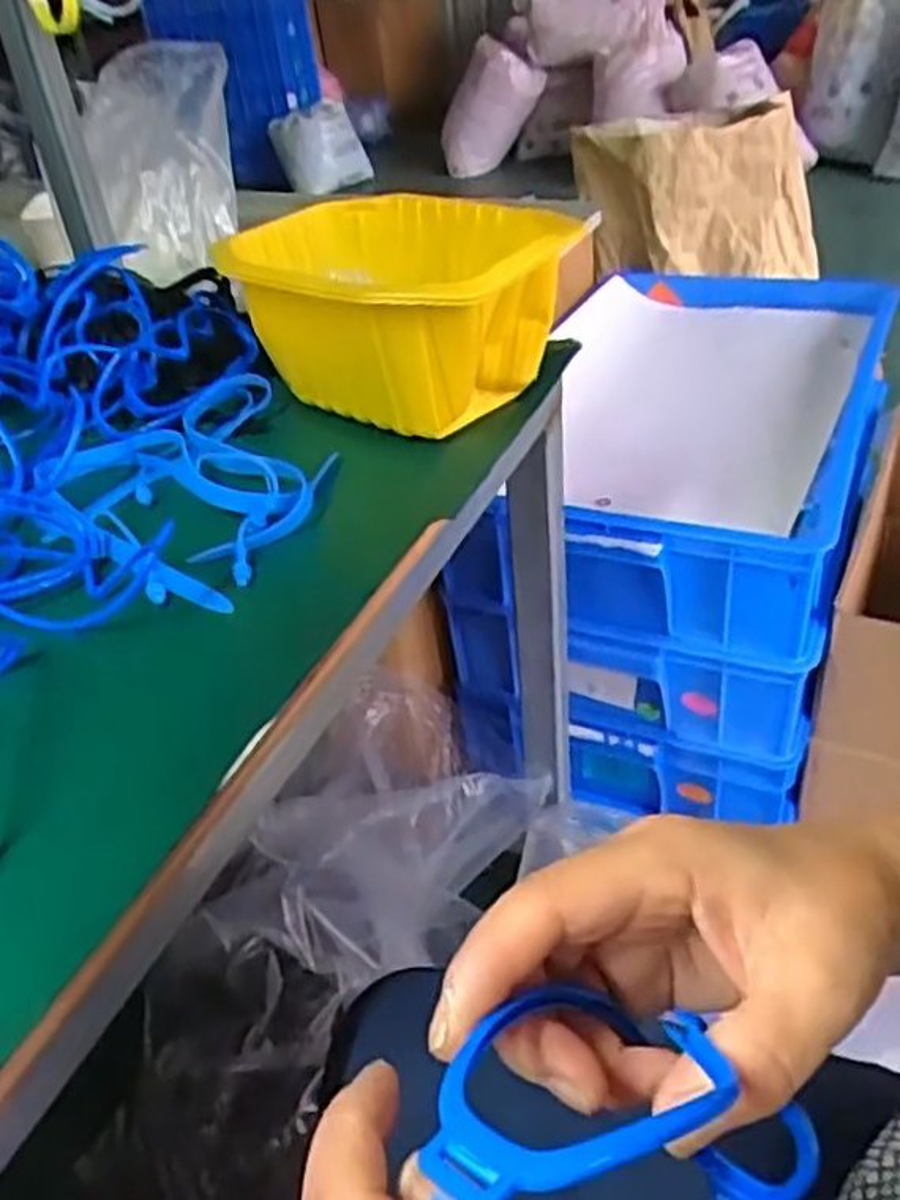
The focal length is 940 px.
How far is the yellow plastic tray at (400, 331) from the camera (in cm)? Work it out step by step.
Endpoints: (213, 262), (556, 302)
Actual span ≈ 24.4 cm
Apparent span = √((556 − 213)² + (302 − 262)²) = 345 px
Depth = focal length × actual span ÷ apparent span = 940 × 24.4 ÷ 345 = 66.5 cm
